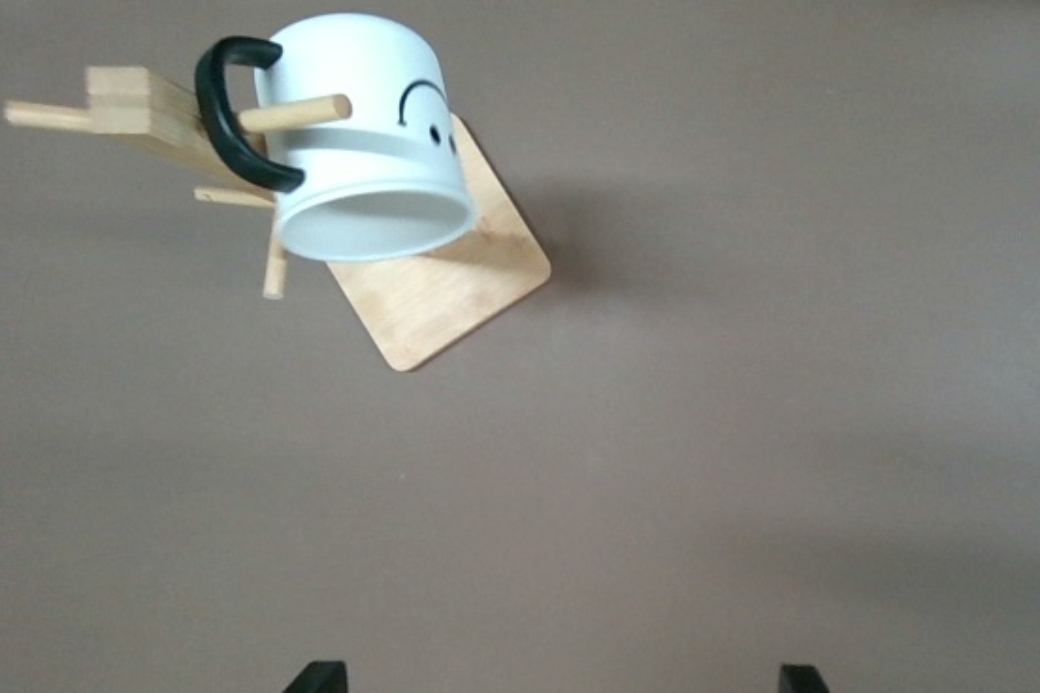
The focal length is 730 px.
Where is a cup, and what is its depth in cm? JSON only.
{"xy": [366, 183], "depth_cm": 31.0}
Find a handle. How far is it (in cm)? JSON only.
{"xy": [232, 51], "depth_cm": 27.6}
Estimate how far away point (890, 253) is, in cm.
57.1
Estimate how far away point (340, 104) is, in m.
0.271
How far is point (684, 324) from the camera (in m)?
0.594
